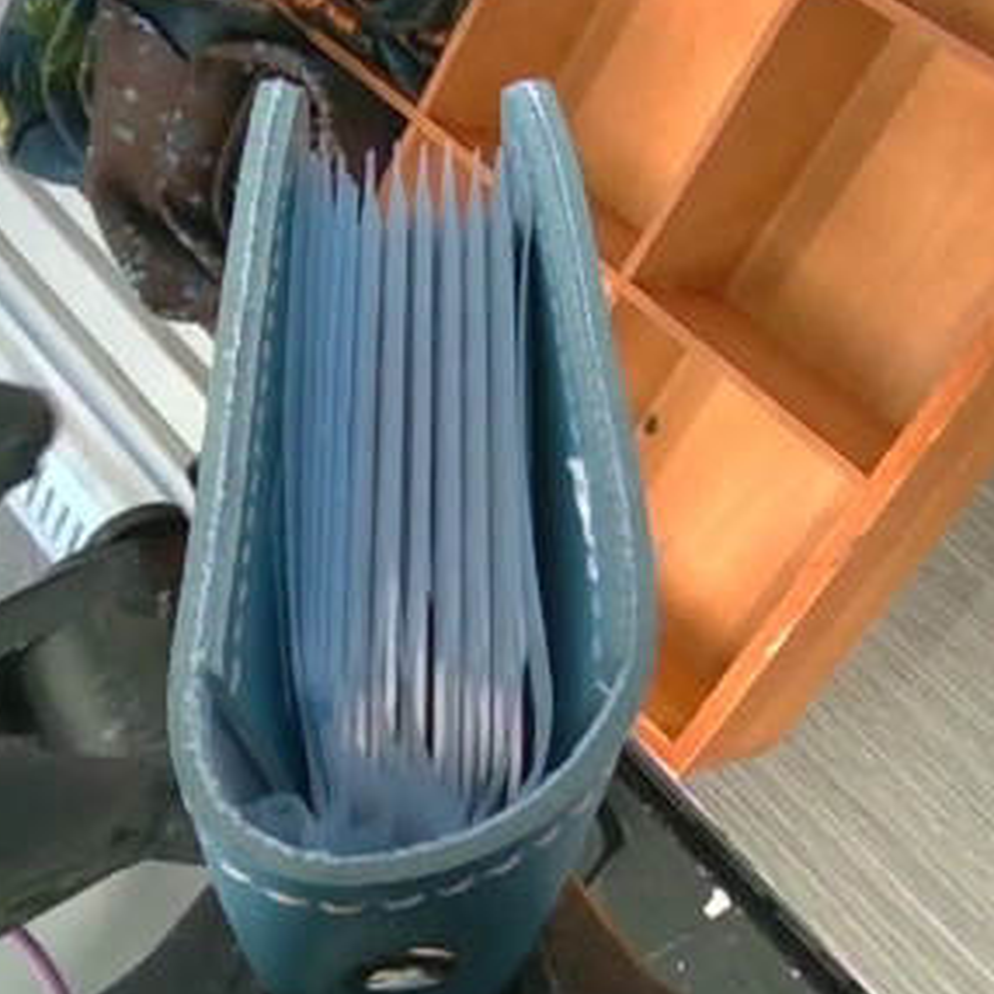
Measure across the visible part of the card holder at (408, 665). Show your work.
Actual size ~ 2.9 cm
Edge pixels: (175, 660), (651, 660)
Size in pixels = 651 - 175 = 476 px
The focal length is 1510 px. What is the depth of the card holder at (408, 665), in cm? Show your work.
Depth = focal length * actual size / size in pixels = 1510 * 2.9 / 476 = 9.2 cm
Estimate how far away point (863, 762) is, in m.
0.397
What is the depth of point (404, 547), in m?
0.098
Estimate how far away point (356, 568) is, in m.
0.096
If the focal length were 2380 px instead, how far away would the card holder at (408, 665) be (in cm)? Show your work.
Depth = focal length * actual size / size in pixels = 2380 * 2.9 / 476 = 14.5 cm
